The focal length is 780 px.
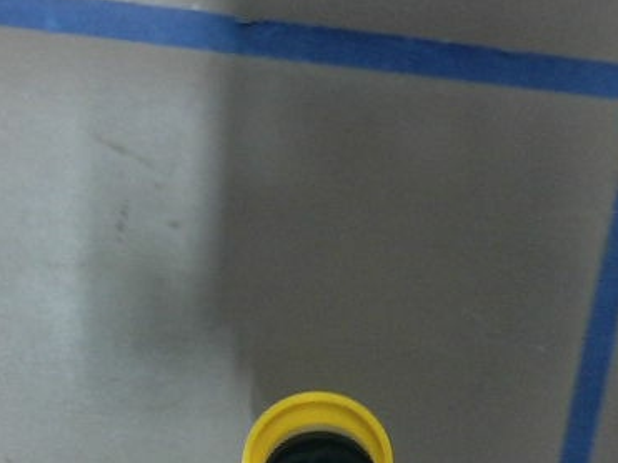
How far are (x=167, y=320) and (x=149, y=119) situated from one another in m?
0.06

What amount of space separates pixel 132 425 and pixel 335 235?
0.265ft

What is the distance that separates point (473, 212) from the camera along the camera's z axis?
222 millimetres

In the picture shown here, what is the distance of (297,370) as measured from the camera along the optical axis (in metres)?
0.23

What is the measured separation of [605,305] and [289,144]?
104 mm

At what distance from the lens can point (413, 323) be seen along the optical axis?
0.743 feet

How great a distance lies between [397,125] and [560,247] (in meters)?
0.06

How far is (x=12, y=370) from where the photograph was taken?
216mm

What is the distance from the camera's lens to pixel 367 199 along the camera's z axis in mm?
219

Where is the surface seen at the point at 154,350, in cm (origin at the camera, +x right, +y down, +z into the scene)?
(-4.4, 3.4, 22.0)

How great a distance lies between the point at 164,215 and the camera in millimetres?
214

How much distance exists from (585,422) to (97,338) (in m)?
0.15

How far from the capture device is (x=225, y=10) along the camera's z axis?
0.21 meters

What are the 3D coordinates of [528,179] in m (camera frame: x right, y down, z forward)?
(0.061, -0.014, 0.221)

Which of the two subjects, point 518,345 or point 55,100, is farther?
point 518,345

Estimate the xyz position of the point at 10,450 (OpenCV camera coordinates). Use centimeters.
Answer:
(-8.7, 6.4, 22.0)

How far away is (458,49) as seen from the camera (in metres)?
0.21

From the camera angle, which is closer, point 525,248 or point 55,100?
point 55,100

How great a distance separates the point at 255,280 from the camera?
220mm

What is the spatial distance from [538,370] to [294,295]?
0.251 feet
